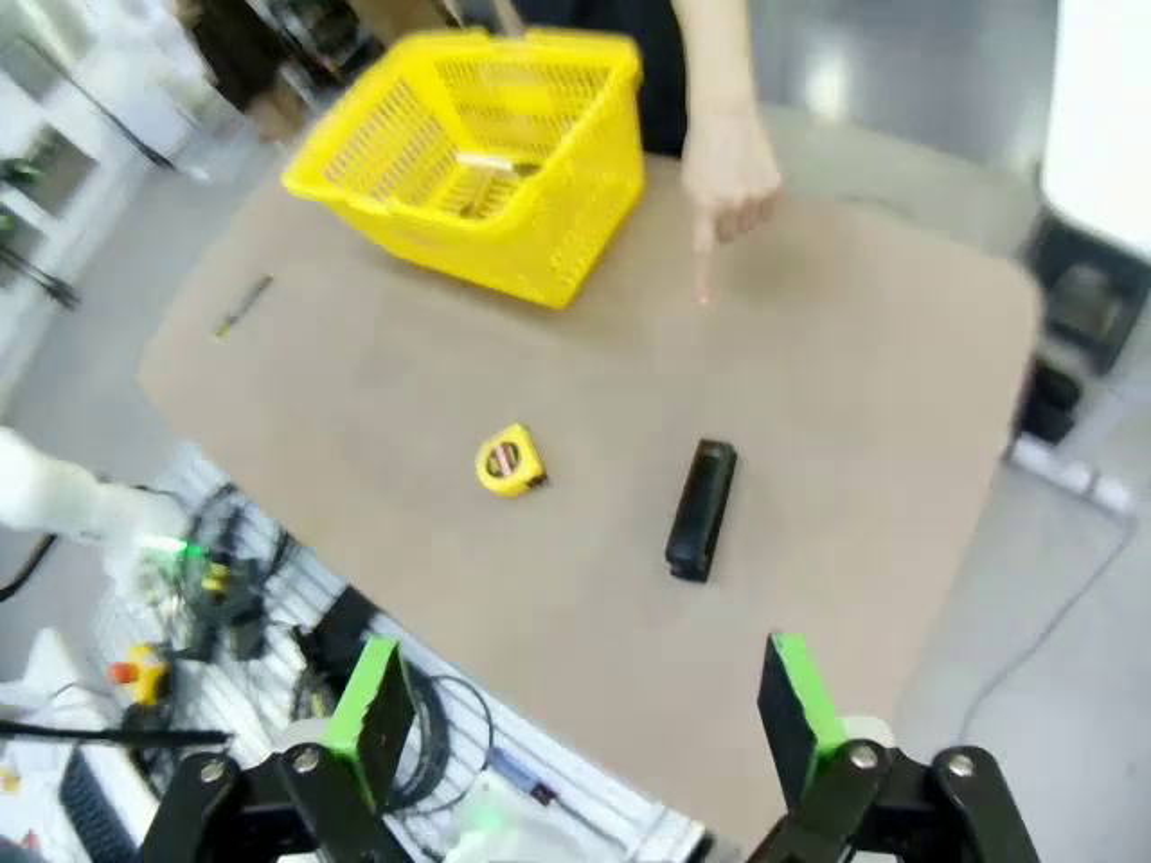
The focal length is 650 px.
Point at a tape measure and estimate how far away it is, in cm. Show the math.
Location: (509, 468)
Opposite edges: (479, 478), (535, 450)
Apparent size = √((535 - 479)² + (478 - 450)²) = 63 px
Physical size ≈ 6.1 cm
Depth = focal length × physical size / apparent size = 650 × 6.1 / 63 = 62.9 cm
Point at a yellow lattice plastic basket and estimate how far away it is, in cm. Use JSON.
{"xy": [481, 153], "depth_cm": 81.1}
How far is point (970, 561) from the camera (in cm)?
123.4
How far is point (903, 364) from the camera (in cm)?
54.1
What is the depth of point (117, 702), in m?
0.884
